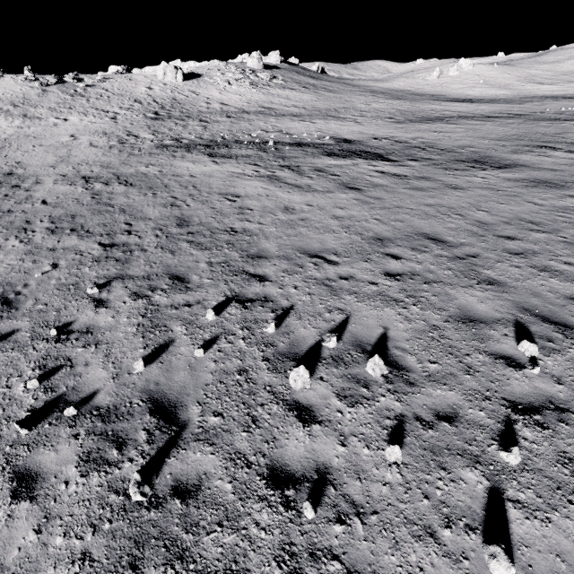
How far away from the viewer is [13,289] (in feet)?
25.7

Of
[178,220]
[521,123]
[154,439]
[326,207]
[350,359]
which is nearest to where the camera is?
[154,439]

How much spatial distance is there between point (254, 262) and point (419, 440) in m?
6.10

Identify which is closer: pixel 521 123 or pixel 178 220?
pixel 178 220

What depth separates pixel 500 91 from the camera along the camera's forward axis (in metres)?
57.8

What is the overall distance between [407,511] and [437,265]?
21.0 feet

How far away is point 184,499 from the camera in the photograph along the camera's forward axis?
386 centimetres

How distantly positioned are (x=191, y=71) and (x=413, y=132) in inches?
1765

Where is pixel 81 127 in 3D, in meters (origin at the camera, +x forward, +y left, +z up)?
(28.09, 20.15, 15.58)

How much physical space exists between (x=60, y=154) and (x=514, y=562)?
28.5 metres

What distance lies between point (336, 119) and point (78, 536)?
3648cm

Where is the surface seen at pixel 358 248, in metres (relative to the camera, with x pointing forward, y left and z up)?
(9.17, -2.28, 1.22)

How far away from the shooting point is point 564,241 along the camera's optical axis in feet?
30.2

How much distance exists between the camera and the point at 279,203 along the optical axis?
1254 cm

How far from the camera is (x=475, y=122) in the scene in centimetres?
2811

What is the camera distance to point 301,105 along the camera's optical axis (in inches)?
1560

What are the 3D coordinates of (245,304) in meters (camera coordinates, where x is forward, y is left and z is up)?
(7.11, 1.03, -0.43)

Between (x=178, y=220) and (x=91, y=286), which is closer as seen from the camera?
(x=91, y=286)

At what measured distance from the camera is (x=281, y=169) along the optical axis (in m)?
16.9

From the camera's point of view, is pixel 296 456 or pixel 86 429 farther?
pixel 86 429

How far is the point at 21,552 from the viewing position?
3465 mm

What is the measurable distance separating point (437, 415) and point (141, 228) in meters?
10.8

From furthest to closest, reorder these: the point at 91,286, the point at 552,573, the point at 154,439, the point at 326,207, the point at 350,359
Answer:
the point at 326,207 → the point at 91,286 → the point at 350,359 → the point at 154,439 → the point at 552,573
